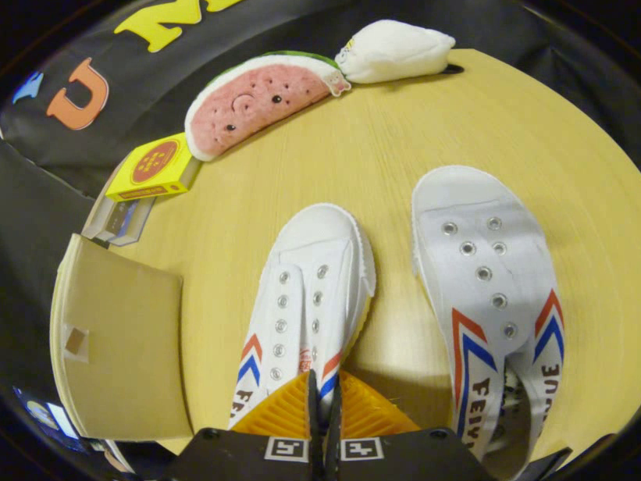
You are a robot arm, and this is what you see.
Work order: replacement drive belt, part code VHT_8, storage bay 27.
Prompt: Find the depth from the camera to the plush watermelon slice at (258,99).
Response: 12.7 inches

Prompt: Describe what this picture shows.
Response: A gripper reaches over a light wooden table holding a pair of white sneakers, with soft toys, a yellow box and a beige container around them.

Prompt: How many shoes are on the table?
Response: There are two shoes.

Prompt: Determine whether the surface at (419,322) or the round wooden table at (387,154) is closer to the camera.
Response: the surface at (419,322)

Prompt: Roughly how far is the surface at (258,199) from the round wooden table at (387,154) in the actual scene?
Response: 6.6 inches

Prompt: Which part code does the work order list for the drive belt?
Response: VHT_8

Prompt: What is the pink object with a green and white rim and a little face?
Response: A plush watermelon slice

